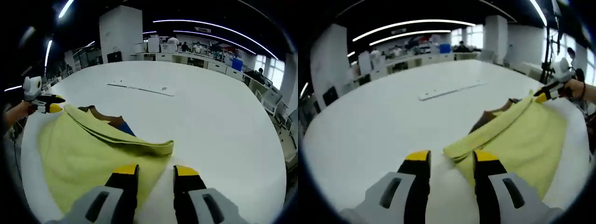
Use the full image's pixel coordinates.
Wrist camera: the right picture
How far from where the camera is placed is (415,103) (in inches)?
11.00

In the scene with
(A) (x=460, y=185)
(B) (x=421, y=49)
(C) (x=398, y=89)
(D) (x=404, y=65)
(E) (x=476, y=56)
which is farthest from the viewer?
(B) (x=421, y=49)

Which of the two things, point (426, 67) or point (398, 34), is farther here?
point (398, 34)

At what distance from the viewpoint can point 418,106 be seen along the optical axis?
0.266m

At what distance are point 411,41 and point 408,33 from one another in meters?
0.527

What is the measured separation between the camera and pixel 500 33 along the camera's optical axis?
282.7cm

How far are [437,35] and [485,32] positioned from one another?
117.37 inches

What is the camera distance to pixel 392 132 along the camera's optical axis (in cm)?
18.8

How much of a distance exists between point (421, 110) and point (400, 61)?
6.745 ft

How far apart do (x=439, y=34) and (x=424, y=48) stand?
1395mm

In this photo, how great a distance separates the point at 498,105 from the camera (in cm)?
25.2

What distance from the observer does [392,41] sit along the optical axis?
3980 millimetres

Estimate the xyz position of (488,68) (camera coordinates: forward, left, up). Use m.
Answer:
(0.642, -0.276, 0.299)

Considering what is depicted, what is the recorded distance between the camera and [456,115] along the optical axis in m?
0.229

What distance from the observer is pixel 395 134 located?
0.602 ft

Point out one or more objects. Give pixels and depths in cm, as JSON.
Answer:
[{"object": "big white table", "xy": [368, 121], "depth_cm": 21.7}]

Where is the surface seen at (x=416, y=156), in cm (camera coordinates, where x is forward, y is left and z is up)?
(9.0, 3.5, -4.9)

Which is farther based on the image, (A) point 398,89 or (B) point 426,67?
(B) point 426,67
